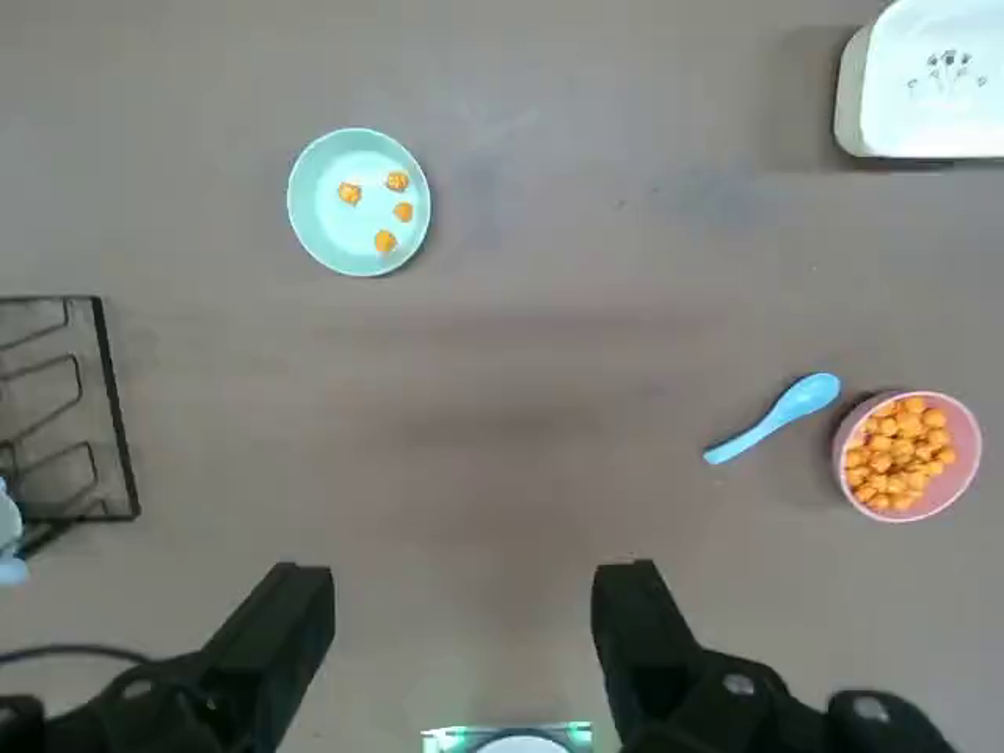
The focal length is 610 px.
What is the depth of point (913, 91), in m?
0.484
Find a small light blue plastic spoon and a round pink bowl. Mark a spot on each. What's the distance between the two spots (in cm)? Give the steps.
Small light blue plastic spoon: at (771, 419), depth ≈ 61.5 cm
Round pink bowl: at (905, 455), depth ≈ 60.2 cm
Gap across the image ≈ 13.5 cm
Depth gap = 61.5 - 60.2 = 1.3 cm
Straight-line distance = sqrt(gap across the image^2 + depth gap^2) = sqrt(13.5^2 + 1.3^2) = 13.6 cm
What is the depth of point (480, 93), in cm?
53.1
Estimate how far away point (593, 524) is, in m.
0.648
